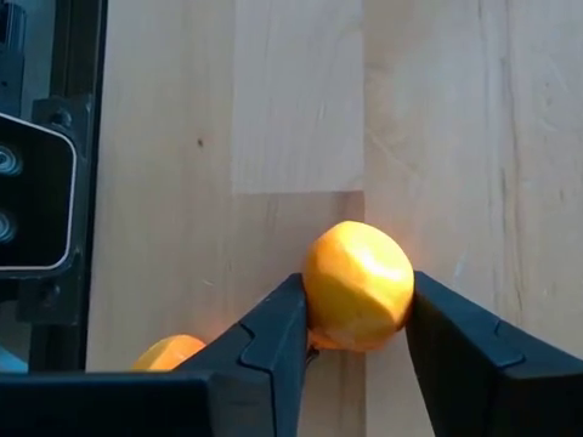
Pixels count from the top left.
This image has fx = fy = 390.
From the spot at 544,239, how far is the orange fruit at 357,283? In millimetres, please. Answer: 57
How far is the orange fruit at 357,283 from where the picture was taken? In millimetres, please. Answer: 87
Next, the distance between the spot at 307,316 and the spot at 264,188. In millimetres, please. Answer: 47
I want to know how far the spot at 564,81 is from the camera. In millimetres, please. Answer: 105
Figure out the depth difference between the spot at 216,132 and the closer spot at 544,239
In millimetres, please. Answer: 29
